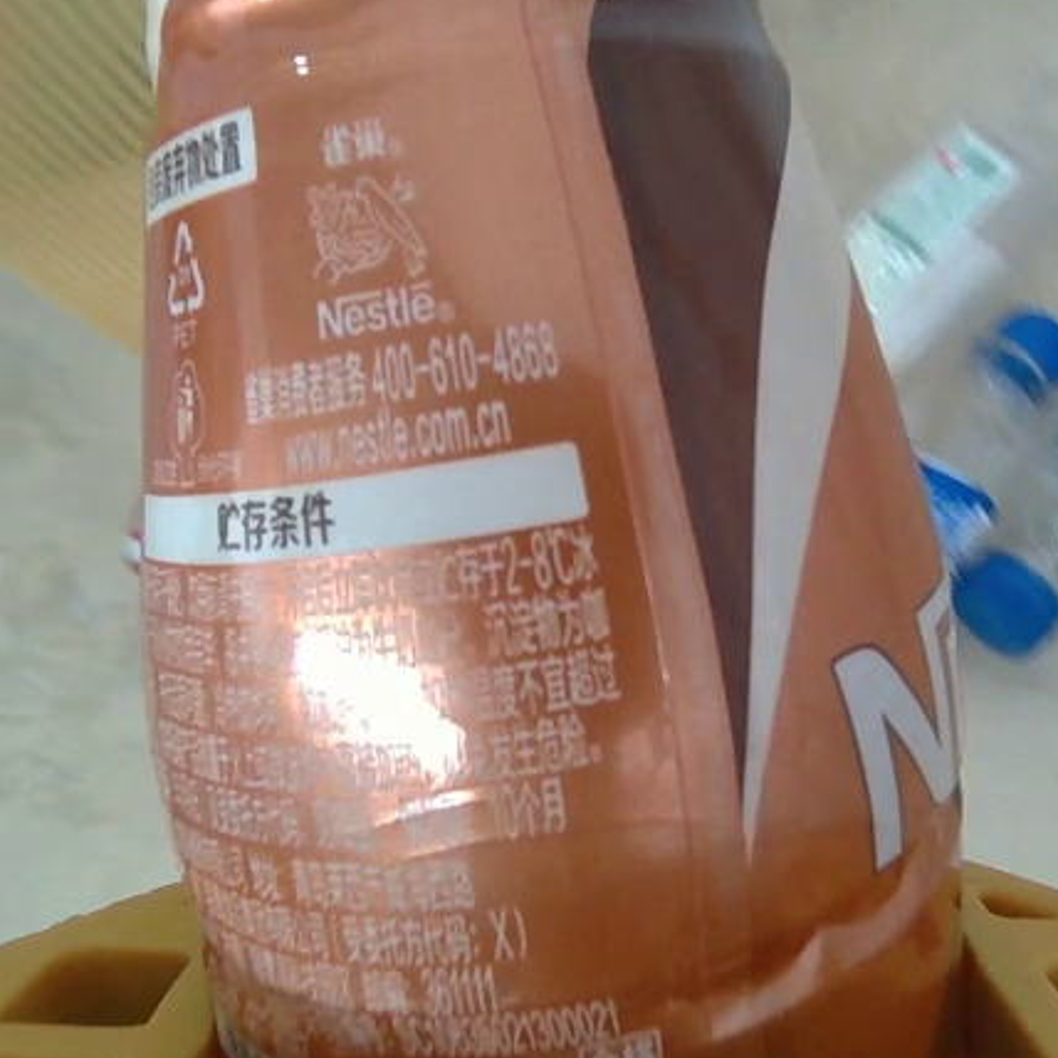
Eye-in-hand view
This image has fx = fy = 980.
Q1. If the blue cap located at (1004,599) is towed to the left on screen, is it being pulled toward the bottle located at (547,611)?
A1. yes

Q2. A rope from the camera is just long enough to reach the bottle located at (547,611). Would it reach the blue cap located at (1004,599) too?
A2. no

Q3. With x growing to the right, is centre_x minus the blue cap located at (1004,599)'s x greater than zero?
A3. no

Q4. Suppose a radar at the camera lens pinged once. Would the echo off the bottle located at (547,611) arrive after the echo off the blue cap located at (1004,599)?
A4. no

